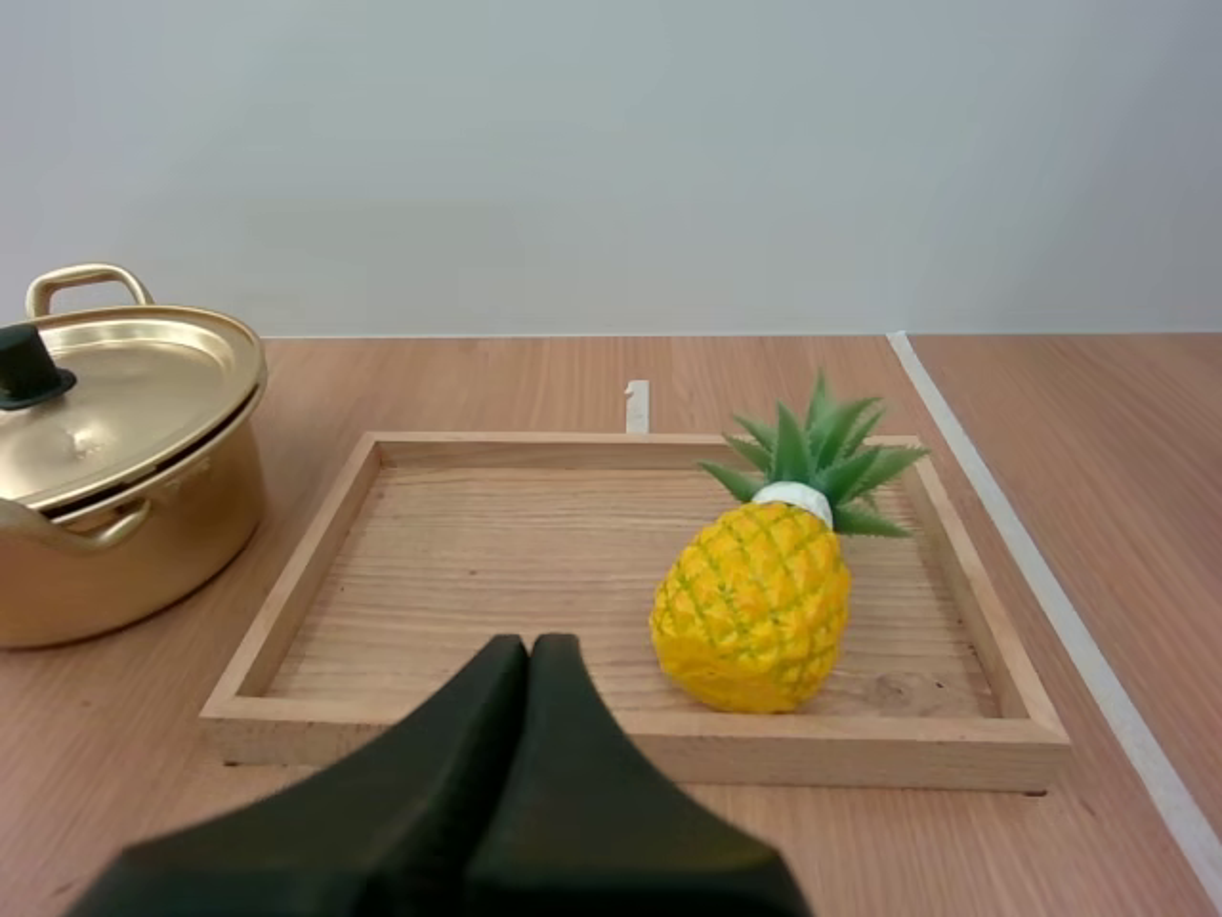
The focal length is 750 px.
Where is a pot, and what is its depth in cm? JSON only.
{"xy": [128, 457], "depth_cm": 26.4}
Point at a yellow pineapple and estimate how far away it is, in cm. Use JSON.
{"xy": [749, 619], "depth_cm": 20.9}
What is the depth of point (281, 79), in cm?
40.1
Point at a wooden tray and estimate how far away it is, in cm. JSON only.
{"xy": [447, 539], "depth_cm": 31.7}
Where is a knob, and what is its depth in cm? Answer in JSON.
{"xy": [31, 381], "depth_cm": 28.0}
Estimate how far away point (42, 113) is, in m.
0.418
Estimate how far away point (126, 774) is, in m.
0.240
